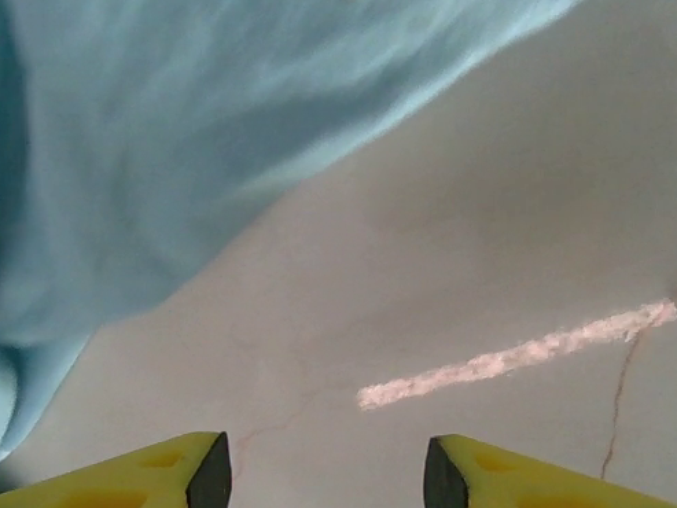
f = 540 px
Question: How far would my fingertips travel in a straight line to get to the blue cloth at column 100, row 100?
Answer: 0.10 meters

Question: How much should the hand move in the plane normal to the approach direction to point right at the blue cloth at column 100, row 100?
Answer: 0.06 meters to the left, then 0.05 meters up

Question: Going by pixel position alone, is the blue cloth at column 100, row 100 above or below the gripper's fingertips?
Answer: above

